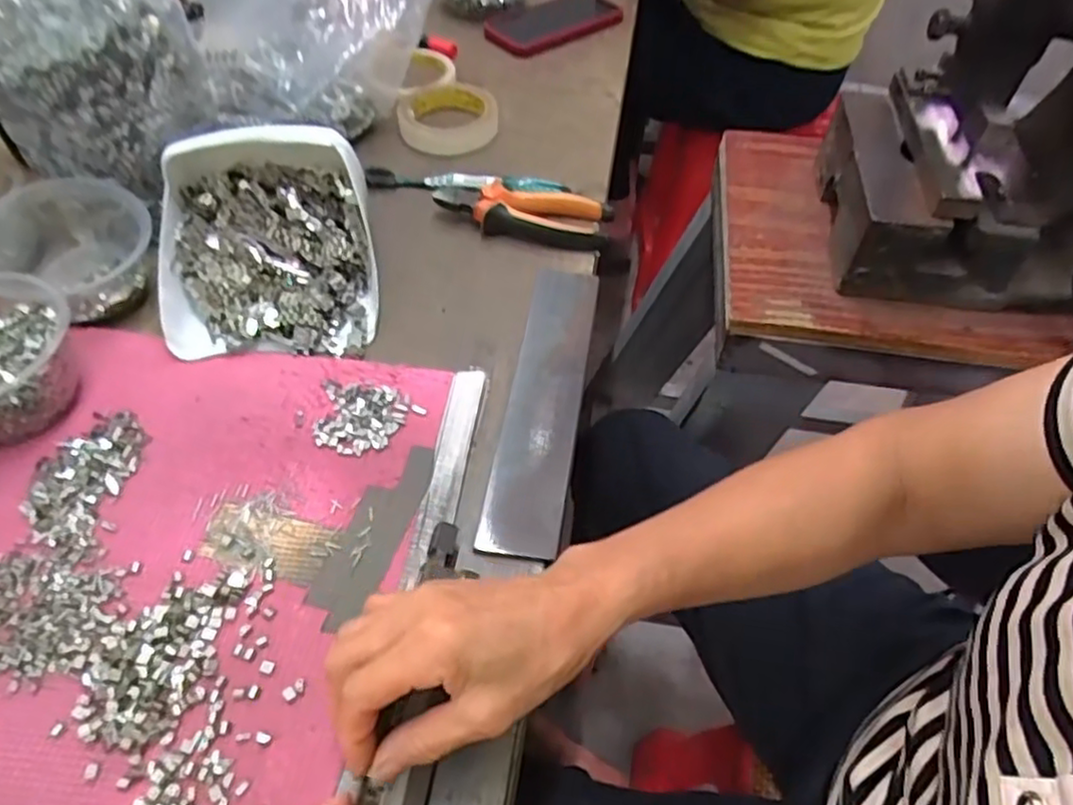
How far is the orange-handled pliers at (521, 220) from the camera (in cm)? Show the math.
Edges: (432, 197), (599, 225)
Actual span across the line of sight ~ 14.6 cm
Span in the image = sqrt((599 - 432)**2 + (225 - 197)**2) = 169 px
Focal length ~ 680 px
Depth = focal length * actual span / span in the image = 680 * 14.6 / 169 = 58.7 cm
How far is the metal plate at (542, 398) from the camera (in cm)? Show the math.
Edges: (578, 273), (513, 557)
Actual span across the line of sight ~ 20.4 cm
Span in the image = sqrt((578 - 513)**2 + (557 - 273)**2) = 291 px
Depth = focal length * actual span / span in the image = 680 * 20.4 / 291 = 47.7 cm
